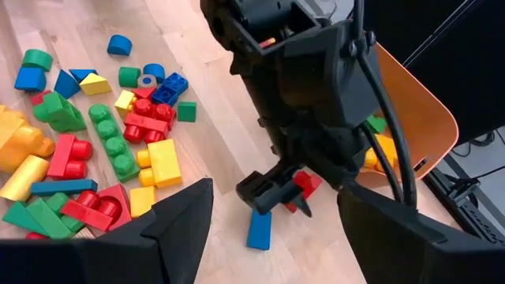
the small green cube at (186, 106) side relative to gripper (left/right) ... left
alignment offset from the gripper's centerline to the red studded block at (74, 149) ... left by 268mm and down by 80mm
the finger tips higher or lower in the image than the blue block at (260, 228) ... higher
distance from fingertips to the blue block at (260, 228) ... 282mm
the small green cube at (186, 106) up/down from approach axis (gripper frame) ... down by 39mm
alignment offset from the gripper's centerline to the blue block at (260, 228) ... left by 1mm and down by 190mm
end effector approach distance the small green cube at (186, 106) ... 335mm
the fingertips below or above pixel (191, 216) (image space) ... above
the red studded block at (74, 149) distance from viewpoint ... 363mm
